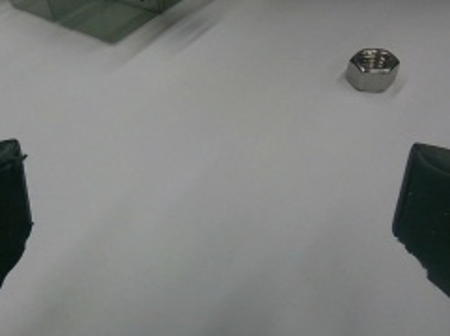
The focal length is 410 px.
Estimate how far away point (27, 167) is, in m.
0.20
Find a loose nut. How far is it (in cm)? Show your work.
Pixel: (374, 70)
Edge pixels: (371, 49), (371, 92)
Apparent size = 92 - 49 = 43 px
Real size: about 2.3 cm
Distance from the camera = focal length * real size / apparent size = 410 * 2.3 / 43 = 21.9 cm
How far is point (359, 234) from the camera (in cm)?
15.1
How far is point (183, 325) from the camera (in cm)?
13.6
